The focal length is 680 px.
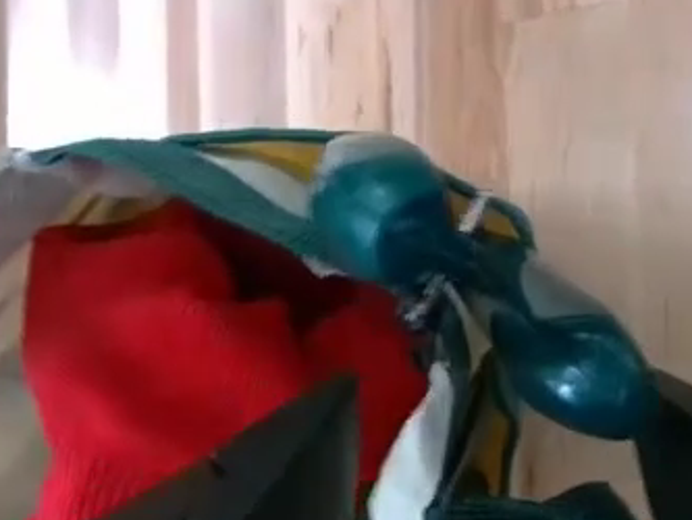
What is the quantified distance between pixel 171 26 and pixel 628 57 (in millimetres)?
185

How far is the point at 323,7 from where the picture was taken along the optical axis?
10.16 inches

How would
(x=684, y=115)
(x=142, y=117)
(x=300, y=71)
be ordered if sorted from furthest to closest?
(x=142, y=117) > (x=300, y=71) > (x=684, y=115)

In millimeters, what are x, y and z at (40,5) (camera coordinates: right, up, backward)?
(-135, 114, -332)

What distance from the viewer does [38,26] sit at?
1.089 feet

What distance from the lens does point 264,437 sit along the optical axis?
0.08 meters

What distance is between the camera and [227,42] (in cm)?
28.0

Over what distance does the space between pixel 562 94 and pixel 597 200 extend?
0.04m

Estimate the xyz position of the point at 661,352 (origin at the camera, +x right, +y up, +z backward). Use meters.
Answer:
(0.097, -0.028, -0.194)

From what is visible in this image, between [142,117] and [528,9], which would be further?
[142,117]

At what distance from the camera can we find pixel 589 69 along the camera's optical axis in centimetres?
20.8

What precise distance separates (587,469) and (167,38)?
0.23 m

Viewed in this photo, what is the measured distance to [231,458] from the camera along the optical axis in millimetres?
75

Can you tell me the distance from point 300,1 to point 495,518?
0.22 metres

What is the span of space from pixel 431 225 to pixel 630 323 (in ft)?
0.43

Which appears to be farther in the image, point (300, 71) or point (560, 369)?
point (300, 71)

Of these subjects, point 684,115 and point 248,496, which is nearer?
point 248,496

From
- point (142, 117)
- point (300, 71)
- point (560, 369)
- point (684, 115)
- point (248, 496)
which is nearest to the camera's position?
point (248, 496)

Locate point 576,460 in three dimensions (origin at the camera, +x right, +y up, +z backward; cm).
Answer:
(7.3, -6.4, -20.2)

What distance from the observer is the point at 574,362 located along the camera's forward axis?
0.09 meters

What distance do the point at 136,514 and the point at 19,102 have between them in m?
0.32

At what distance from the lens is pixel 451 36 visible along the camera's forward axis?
0.23 metres

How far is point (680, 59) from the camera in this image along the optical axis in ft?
0.64
